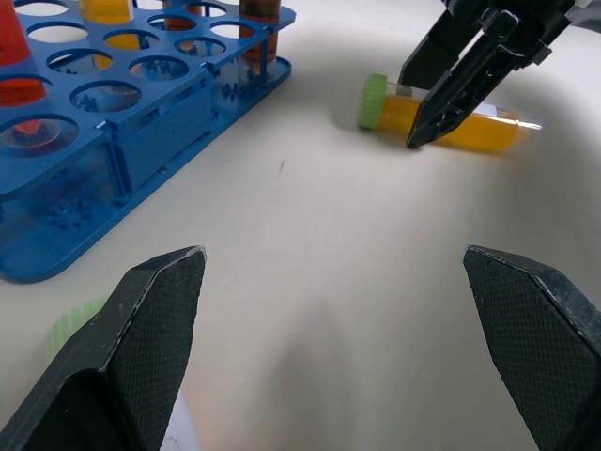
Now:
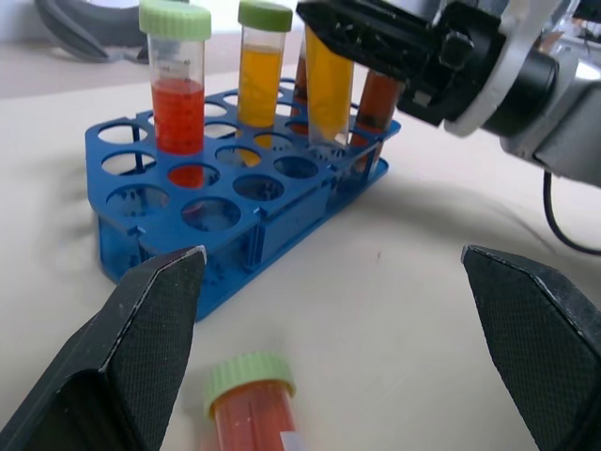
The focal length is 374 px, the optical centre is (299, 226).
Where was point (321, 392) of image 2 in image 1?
[214, 328]
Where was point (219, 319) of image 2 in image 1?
[84, 268]
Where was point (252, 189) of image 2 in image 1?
[104, 101]
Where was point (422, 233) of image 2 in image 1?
[331, 134]
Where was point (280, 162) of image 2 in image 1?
[138, 64]
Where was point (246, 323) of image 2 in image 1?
[119, 266]
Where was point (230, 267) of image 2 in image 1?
[94, 203]
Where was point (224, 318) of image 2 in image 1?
[91, 265]
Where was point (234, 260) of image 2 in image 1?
[97, 194]
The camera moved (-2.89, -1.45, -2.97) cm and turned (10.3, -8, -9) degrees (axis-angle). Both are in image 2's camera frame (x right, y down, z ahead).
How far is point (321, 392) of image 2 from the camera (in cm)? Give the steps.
In image 1: (214, 328)
Lens distortion: small
Without the rotation = (214, 328) rotated by (-10.3, 8, 9) degrees = (243, 389)
Shift in x = 243 - 321 = -78 px
Pixels from centre = 243 - 299 = -56 px
Depth = (focal length * move right - pixels from centre * move ahead) / shift = (374 * (-2.89) - (-56) * (-2.97)) / (-78) = (-1080.86 - 166.32) / (-78) = -1247.18 / (-78) = 16.0 cm
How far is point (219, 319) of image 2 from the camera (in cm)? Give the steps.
In image 1: (84, 268)
Lens distortion: small
Without the rotation = (84, 268) rotated by (-10.3, 8, 9) degrees = (135, 303)
Shift in x = 135 - 219 = -84 px
Pixels from centre = 135 - 299 = -164 px
Depth = (focal length * move right - pixels from centre * move ahead) / shift = (374 * (-2.89) - (-164) * (-2.97)) / (-84) = (-1080.86 - 487.08) / (-84) = -1567.94 / (-84) = 18.7 cm
